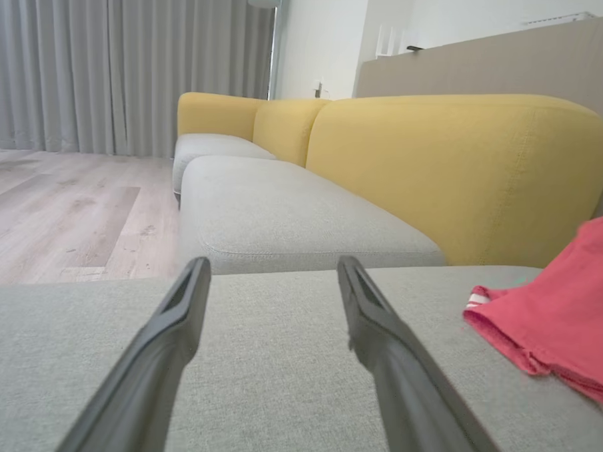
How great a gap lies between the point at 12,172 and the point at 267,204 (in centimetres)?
239.9

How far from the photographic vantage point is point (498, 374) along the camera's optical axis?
0.277 metres

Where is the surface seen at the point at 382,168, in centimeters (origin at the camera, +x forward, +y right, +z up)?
(105.1, 24.9, 18.1)

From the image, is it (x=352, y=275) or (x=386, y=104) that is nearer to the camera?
(x=352, y=275)

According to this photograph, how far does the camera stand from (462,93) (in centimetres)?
117.2

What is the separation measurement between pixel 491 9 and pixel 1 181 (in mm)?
2757

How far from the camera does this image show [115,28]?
2.873 metres

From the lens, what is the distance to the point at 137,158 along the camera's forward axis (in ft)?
10.178

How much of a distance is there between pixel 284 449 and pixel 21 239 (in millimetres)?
1491

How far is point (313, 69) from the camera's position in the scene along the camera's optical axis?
2.384 metres

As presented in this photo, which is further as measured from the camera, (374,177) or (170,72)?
(170,72)

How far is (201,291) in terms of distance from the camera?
89 millimetres

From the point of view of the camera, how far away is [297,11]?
274.6 centimetres

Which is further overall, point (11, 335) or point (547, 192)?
point (547, 192)

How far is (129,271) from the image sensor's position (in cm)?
107.9

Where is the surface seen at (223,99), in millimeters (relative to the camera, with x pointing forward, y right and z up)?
(2622, -633, 1027)

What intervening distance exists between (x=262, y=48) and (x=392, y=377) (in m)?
3.799
